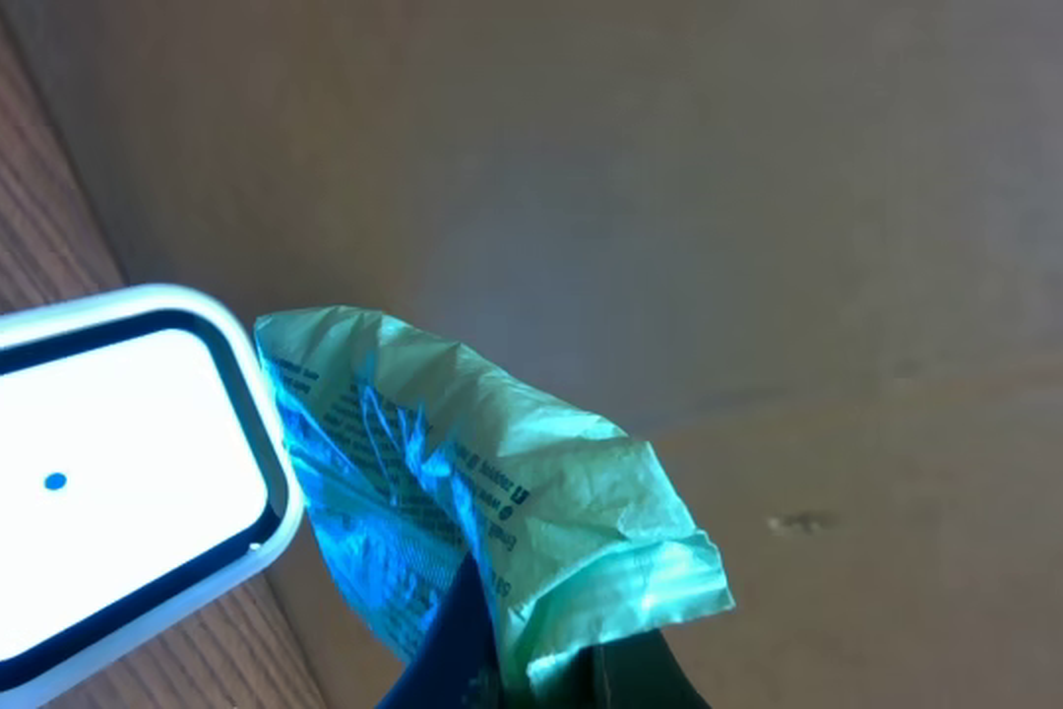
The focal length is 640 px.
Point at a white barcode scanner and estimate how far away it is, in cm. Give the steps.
Pixel: (123, 505)
Endpoints: (122, 290), (122, 654)
Span in the image = 654 - 290 = 364 px
Actual span ≈ 9.3 cm
Distance = focal length × actual span / span in the image = 640 × 9.3 / 364 = 16.4 cm
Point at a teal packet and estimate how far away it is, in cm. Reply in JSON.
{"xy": [455, 465], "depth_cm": 8.6}
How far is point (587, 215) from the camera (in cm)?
20.1
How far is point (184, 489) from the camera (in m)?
0.172
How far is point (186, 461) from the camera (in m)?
0.174
